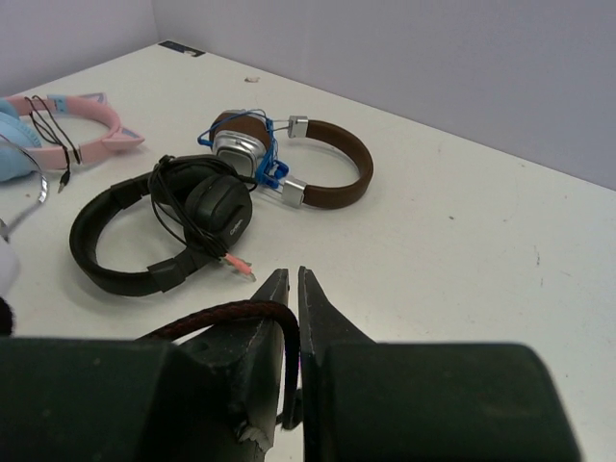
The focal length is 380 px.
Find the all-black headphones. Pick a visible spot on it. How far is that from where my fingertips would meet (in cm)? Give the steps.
Where the fingertips would meet: pixel (292, 278), depth ≈ 14.9 cm
All-black headphones: pixel (206, 194), depth ≈ 37.0 cm
Ahead = object depth - fingertip depth = 37.0 - 14.9 = 22.1 cm
Right of the fingertips ≈ -9.4 cm
Down from the fingertips ≈ -5.8 cm
Straight-line distance = sqrt(ahead^2 + right^2 + down^2) = sqrt(22.1^2 + (-9.4)^2 + (-5.8)^2) = 24.7 cm
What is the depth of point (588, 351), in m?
0.37
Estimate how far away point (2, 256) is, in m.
0.39
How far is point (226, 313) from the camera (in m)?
0.09
